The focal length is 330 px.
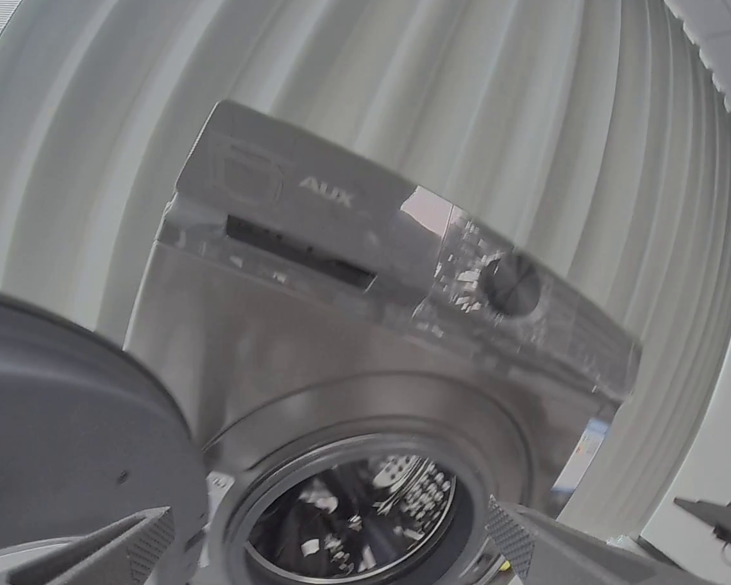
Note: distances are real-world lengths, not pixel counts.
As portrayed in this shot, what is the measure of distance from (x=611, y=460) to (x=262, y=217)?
1.664m

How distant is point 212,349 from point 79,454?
0.156 m

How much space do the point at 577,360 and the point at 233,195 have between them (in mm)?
378

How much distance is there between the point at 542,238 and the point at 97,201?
1068mm

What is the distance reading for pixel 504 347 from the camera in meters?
0.307

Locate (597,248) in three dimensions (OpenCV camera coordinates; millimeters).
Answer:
(742, -158, 970)

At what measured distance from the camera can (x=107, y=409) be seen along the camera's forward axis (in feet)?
0.315

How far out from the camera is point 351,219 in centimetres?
25.4

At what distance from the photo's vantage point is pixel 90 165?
0.490m

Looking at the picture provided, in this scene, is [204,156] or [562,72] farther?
[562,72]

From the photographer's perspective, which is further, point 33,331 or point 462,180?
point 462,180

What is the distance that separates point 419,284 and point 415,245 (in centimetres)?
3.2

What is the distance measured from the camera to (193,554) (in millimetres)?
202

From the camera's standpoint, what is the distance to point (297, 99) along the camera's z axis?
62.2 cm

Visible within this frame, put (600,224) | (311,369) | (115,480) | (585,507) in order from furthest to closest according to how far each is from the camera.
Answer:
(585,507), (600,224), (311,369), (115,480)

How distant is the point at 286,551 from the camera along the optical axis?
39.1cm

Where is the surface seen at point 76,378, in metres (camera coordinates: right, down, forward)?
(-0.095, 0.025, 0.082)

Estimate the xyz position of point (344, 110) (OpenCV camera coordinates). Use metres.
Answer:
(-0.038, -0.392, 0.680)

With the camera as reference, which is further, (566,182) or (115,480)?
(566,182)

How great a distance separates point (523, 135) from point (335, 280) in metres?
0.828

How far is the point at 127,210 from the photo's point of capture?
510 mm

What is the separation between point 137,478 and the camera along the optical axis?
0.387ft

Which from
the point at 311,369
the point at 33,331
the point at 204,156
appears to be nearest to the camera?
the point at 33,331
